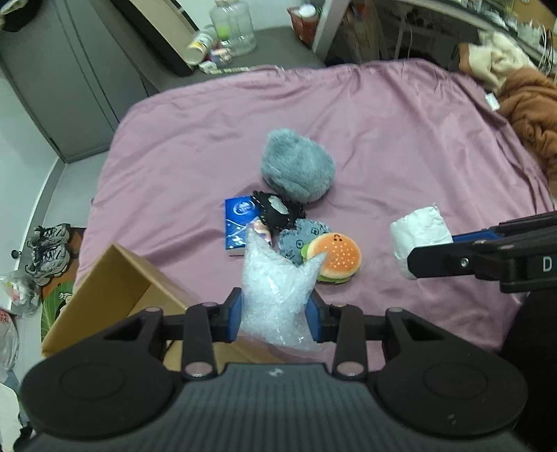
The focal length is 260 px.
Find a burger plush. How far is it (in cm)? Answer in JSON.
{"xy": [343, 259], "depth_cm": 25.8}
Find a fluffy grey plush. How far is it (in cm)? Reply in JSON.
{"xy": [296, 167], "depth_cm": 27.9}
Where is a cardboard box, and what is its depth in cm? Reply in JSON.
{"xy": [122, 284], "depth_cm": 25.0}
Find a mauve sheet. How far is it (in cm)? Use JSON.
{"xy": [410, 134], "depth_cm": 37.2}
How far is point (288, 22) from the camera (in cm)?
76.1
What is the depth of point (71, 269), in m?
0.820
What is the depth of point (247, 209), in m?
0.315
